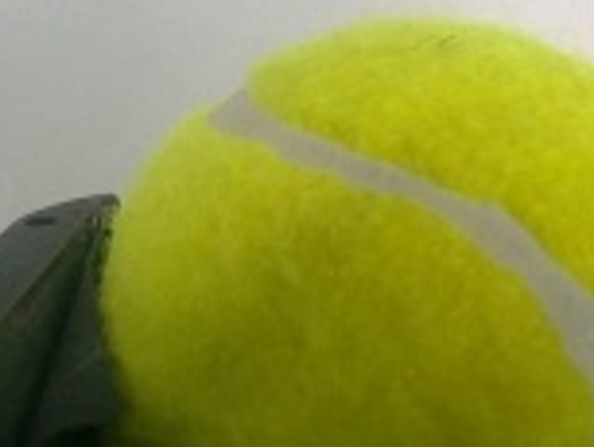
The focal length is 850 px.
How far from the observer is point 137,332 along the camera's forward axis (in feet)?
0.28

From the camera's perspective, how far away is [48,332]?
88 millimetres

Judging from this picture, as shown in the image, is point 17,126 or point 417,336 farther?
point 17,126

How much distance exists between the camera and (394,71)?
8.1 cm

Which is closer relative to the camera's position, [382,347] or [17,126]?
[382,347]

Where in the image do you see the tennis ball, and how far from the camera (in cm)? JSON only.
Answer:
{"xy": [425, 355], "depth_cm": 7.3}

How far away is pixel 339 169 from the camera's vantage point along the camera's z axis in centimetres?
7.7

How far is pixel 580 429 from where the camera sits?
71 mm

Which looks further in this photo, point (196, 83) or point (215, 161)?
point (196, 83)

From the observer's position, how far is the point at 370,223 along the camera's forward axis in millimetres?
75

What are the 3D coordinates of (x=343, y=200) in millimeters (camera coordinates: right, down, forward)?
(4, -2, 76)

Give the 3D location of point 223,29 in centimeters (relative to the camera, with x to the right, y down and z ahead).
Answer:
(-1.4, -3.9, 17.8)

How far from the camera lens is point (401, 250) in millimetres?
74

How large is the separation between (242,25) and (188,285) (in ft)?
0.35

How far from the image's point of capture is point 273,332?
7.7cm

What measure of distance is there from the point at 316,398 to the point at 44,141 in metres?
0.12
